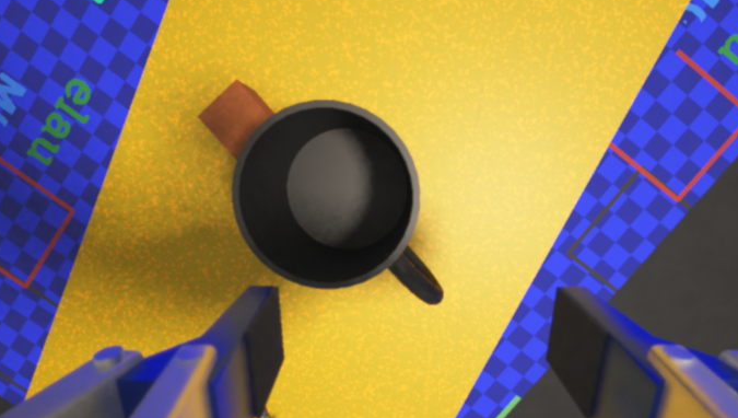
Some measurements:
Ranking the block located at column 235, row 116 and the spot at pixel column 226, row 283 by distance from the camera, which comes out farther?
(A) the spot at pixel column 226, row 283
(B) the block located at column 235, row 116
(A) the spot at pixel column 226, row 283
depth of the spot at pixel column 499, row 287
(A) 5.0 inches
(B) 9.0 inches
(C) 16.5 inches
(B) 9.0 inches
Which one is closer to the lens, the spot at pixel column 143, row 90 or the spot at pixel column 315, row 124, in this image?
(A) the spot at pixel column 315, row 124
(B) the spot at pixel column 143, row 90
(A) the spot at pixel column 315, row 124
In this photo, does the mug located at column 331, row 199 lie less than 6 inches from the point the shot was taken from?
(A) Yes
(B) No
(B) No
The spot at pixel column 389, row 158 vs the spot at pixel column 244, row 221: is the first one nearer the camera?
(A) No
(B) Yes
(A) No
